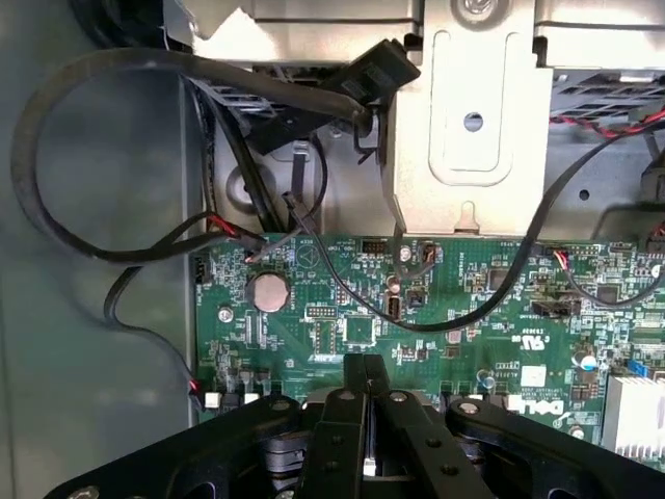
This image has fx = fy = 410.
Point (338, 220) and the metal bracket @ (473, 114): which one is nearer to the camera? Between point (338, 220) and the metal bracket @ (473, 114), the one more in the foreground is the metal bracket @ (473, 114).
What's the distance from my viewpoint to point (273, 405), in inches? The estimated depth of point (273, 405) from the camera is 4.1 in.
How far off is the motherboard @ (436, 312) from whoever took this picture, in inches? The motherboard @ (436, 312) appears at a camera distance of 8.7 in.
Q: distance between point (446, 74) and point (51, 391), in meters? In the real scene, point (446, 74) and point (51, 391) are separated by 0.148 m, point to point.
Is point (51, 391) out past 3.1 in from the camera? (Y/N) Y.
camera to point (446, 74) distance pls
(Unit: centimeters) The z-distance from the camera to point (446, 74) is 12.5 cm.
